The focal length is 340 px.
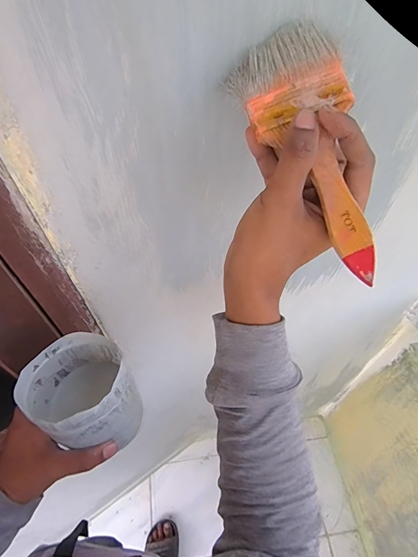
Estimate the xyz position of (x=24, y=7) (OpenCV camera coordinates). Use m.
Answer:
(-0.109, -0.160, 0.200)

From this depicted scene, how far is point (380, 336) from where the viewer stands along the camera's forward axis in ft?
2.625

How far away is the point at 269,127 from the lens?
23.3 cm

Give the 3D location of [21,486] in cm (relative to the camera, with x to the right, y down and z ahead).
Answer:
(-17.0, 18.9, 30.9)

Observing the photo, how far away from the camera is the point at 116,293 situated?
43.1 centimetres

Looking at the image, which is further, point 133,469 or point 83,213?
point 133,469

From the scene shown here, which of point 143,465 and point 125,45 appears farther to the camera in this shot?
point 143,465

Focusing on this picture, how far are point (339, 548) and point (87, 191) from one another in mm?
1385

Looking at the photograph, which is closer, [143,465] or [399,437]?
[399,437]

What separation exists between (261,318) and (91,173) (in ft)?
0.626

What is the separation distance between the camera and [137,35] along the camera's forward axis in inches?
9.21

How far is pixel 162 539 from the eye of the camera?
1.127 metres

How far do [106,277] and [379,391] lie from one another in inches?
33.81

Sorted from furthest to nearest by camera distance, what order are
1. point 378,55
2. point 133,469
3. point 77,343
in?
point 133,469 > point 77,343 > point 378,55

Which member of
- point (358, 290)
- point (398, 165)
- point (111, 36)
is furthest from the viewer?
point (358, 290)

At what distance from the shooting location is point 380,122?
1.063 feet

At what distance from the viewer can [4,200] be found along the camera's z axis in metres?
0.272

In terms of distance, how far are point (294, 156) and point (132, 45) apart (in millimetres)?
140

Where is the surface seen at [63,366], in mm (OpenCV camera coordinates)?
(-147, 89, 343)

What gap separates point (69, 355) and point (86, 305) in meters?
0.091

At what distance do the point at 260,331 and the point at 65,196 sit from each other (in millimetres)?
202

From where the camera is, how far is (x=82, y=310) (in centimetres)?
41.7

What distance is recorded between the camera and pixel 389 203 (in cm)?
42.4
